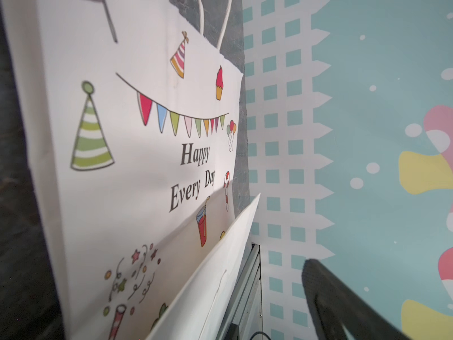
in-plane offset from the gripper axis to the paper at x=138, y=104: left 3.7 cm, then up 6.9 cm
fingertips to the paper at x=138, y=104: 8.9 cm
